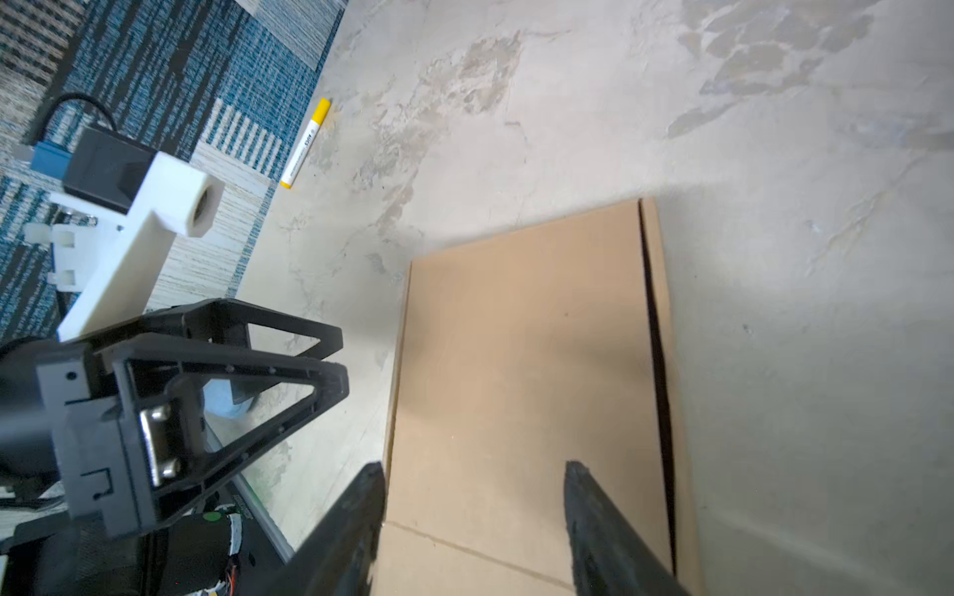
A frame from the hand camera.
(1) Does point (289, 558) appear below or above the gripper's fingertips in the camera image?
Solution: In the camera image, point (289, 558) is below the gripper's fingertips.
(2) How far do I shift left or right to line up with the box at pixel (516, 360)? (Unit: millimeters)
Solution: 21 millimeters to the right, roughly.
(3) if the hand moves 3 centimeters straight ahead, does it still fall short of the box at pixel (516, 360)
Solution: Yep
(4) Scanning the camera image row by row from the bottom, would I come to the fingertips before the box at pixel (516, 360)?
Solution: Yep.
